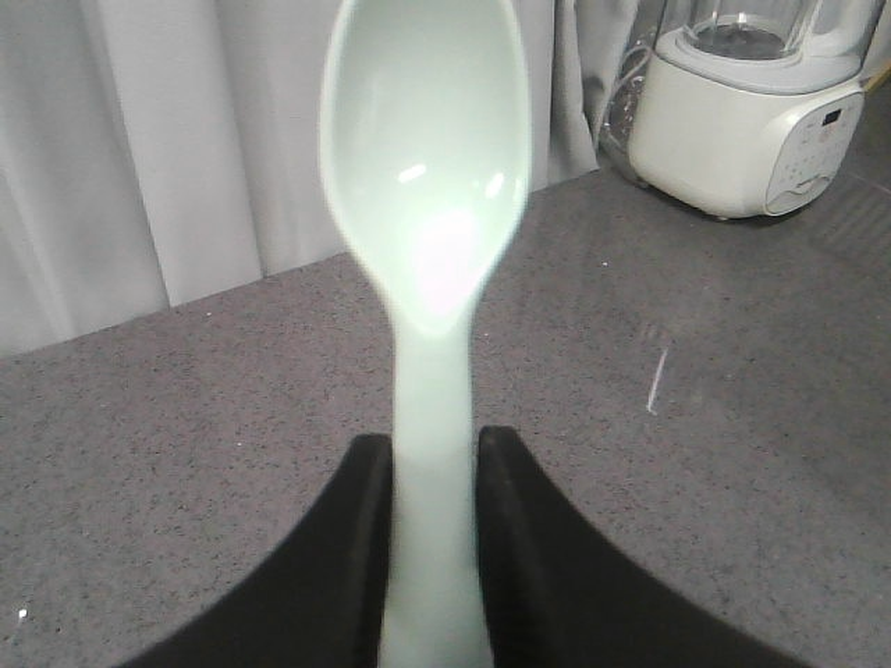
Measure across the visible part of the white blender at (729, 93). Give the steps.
Physical size ~ 22.9 cm
Endpoints: (646, 76), (857, 120)
Size in pixels = sqrt((857 - 646)**2 + (120 - 76)**2) = 216 px
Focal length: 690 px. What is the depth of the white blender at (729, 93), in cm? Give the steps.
Depth = focal length * physical size / size in pixels = 690 * 22.9 / 216 = 73.2 cm
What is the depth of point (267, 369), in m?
0.623
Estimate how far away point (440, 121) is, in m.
0.141
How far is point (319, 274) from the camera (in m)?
0.729
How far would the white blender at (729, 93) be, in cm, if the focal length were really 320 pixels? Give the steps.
Depth = focal length * physical size / size in pixels = 320 * 22.9 / 216 = 33.9 cm
